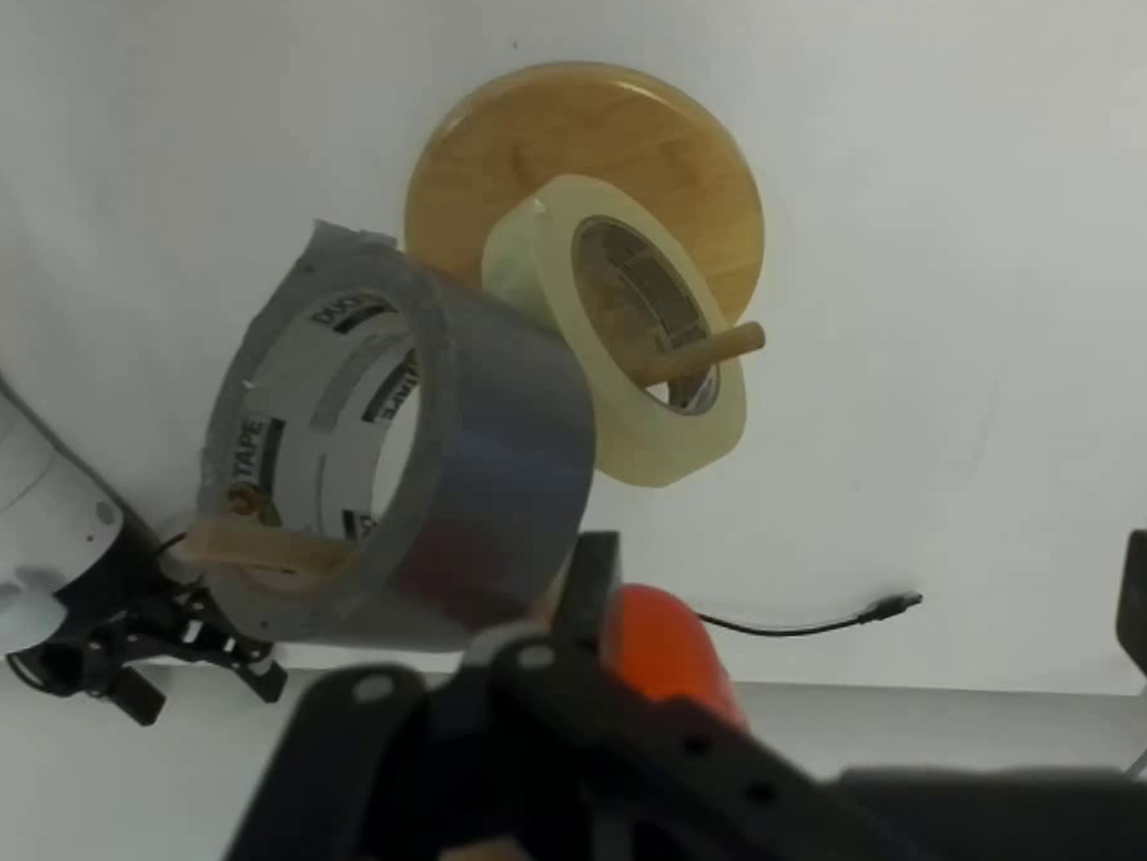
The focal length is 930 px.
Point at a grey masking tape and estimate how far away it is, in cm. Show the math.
Location: (515, 453)
Opposite edges: (307, 643), (482, 295)
Size in the image = √((482 - 307)² + (643 - 295)²) = 390 px
True size ≈ 9.2 cm
Depth = focal length × true size / size in the image = 930 × 9.2 / 390 = 21.9 cm
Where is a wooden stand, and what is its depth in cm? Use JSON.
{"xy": [571, 113], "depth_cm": 37.8}
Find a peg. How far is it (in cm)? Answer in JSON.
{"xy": [269, 547], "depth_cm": 23.1}
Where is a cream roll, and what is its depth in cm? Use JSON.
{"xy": [660, 451], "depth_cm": 30.7}
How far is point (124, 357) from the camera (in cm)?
47.6
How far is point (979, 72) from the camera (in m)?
0.383
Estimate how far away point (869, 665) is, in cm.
65.2
